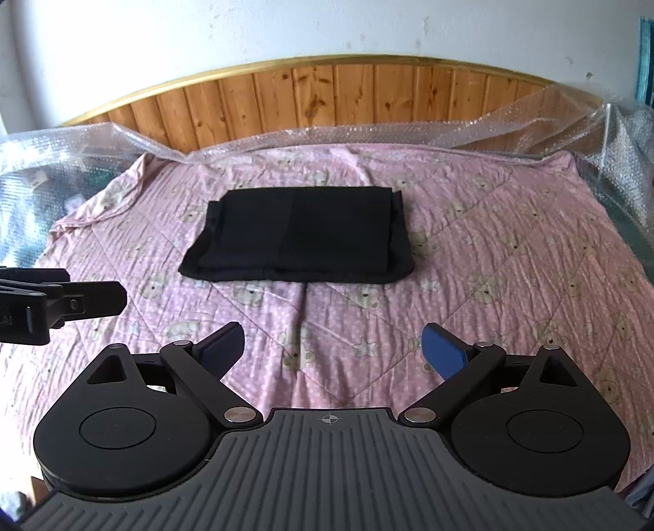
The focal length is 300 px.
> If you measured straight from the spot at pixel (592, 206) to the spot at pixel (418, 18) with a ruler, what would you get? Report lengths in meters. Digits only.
0.567
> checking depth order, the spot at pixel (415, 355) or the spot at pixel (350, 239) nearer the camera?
spot at pixel (415, 355)
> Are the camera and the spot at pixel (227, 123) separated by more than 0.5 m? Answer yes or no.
yes
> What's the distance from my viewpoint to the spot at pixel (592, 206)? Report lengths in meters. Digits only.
0.520
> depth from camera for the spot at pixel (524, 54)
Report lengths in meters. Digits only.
0.494
